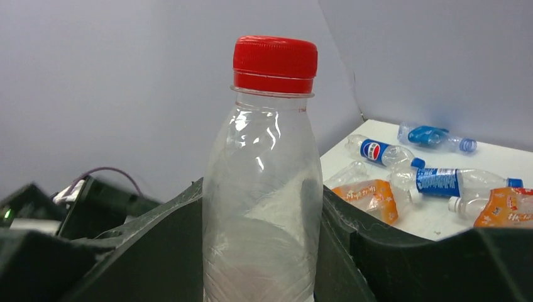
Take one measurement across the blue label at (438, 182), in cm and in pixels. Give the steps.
Actual size ≈ 5.5 cm
Edge pixels: (438, 168), (438, 195)
Apparent size = 195 - 168 = 27 px
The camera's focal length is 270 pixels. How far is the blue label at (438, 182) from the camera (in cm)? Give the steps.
Distance from the camera = focal length * actual size / apparent size = 270 * 5.5 / 27 = 55.0 cm
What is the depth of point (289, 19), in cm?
79.9
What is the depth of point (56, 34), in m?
0.584
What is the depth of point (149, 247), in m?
0.070
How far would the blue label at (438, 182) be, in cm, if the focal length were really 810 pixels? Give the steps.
Distance from the camera = focal length * actual size / apparent size = 810 * 5.5 / 27 = 165.0 cm
